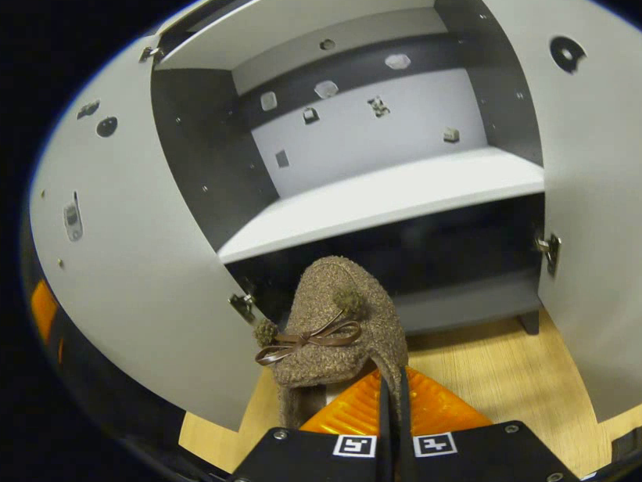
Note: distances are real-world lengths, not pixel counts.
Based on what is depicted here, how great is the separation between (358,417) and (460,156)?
1.659 feet

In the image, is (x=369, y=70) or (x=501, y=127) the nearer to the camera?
(x=501, y=127)

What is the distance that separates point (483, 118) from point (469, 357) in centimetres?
57.1

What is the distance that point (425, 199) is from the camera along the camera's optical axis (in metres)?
0.284

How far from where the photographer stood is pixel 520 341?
13.16 inches

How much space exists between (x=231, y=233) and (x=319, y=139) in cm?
30.1

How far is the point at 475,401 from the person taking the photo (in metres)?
0.295

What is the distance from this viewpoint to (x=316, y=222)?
352 mm

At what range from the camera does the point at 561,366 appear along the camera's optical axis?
232mm

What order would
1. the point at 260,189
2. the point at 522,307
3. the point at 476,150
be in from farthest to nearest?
the point at 260,189
the point at 476,150
the point at 522,307

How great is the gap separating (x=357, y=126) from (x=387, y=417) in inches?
22.18

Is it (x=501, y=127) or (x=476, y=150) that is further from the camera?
(x=476, y=150)

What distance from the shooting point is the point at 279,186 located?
0.627 metres

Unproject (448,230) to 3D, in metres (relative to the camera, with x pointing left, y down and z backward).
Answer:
(-0.318, -0.033, -0.572)

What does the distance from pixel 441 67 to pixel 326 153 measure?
346 millimetres

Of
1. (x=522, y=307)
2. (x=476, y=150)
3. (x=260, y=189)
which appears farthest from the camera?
(x=260, y=189)

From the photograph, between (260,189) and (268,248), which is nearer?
(268,248)

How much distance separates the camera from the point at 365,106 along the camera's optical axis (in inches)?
18.49

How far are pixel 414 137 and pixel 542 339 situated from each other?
0.561m

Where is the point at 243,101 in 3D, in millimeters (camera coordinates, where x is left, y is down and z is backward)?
(217, -377, -506)

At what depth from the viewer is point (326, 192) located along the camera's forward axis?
0.495m

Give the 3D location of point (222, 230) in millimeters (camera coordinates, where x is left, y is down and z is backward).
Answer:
(185, -23, -442)

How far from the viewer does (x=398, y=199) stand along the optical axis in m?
0.315
